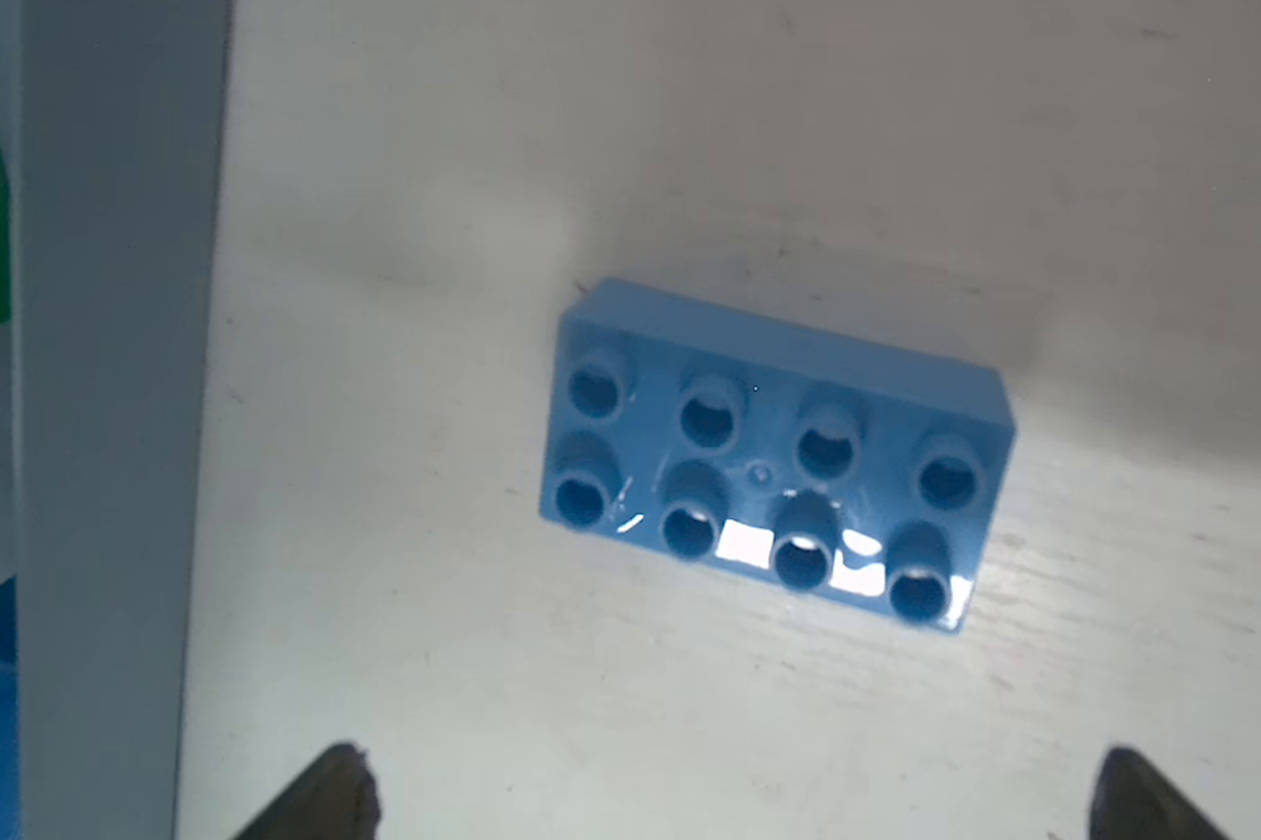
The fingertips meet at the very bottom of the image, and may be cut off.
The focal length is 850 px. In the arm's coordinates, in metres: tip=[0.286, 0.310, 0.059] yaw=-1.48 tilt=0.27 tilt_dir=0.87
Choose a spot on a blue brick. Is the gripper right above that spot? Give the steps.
Blue brick: pixel (768, 450)
Going straight down, the gripper lands at: (773, 548)
Offset right in the picture ≈ 0.002 m
Offset up in the picture ≈ 0.028 m
Picture right, in the arm's axes = (cos(yaw), sin(yaw)) = (cos(-1.48), sin(-1.48)) = (0.091, -0.996)
Picture up, in the arm's axes = (-sin(yaw), cos(yaw)) = (0.996, 0.091)
Move = offset right × picture right + offset up × picture up = 0.002 × (0.091, -0.996) + 0.028 × (0.996, 0.091) = (0.028, 0.001) m
New position = tip + move = (0.286, 0.310) + (0.028, 0.001) = (0.314, 0.311) m
Length of the move = √(0.028² + 0.001²) = 0.028 m
Lined up (within 0.02 m)? 0.028 ≥ 0.02, so no
